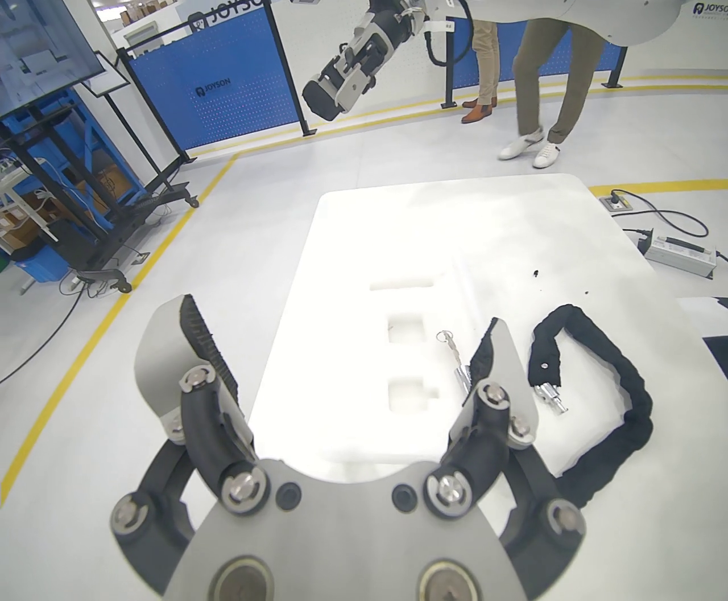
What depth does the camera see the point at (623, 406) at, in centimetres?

about 28.4 centimetres

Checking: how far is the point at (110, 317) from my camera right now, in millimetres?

about 1588 millimetres

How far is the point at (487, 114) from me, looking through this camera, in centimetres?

about 224.9 centimetres

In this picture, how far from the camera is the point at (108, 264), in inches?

about 78.8 inches

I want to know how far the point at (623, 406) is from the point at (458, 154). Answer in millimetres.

about 2120 millimetres

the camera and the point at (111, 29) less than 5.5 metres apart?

yes

